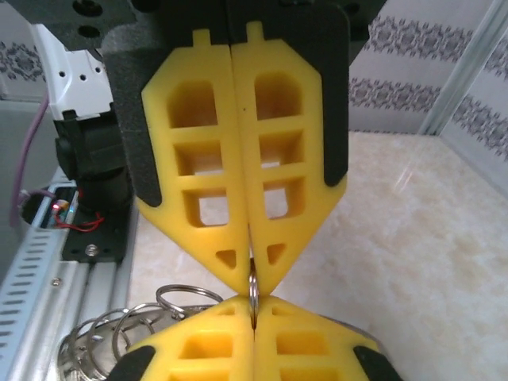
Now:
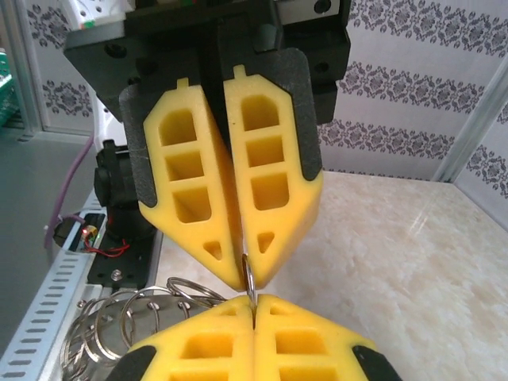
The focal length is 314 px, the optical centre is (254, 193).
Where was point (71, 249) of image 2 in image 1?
[41, 226]
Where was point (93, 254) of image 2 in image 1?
[65, 230]
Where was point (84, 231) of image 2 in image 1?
[55, 206]
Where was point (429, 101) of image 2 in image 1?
[415, 49]
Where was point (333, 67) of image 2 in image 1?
moved
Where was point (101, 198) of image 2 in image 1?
[67, 171]
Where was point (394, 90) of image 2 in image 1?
[379, 38]
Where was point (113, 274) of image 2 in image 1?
[87, 249]
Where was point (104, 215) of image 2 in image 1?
[75, 188]
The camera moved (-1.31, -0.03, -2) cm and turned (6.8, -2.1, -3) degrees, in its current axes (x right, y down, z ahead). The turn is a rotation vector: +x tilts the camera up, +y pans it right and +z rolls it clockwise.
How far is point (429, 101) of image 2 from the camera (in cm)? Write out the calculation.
Same point in image 1: (415, 49)
Lens distortion: small
Without the rotation = (415, 49) rotated by (-6.8, 2.1, 3) degrees = (429, 98)
Parallax in y = 98 − 101 = -3 px, too small to triangulate
Depth by eye ≈ 74.0 cm
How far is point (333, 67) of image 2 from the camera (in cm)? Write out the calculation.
Same point in image 1: it moved, so can't triangulate
Depth by eye ≈ 12.7 cm
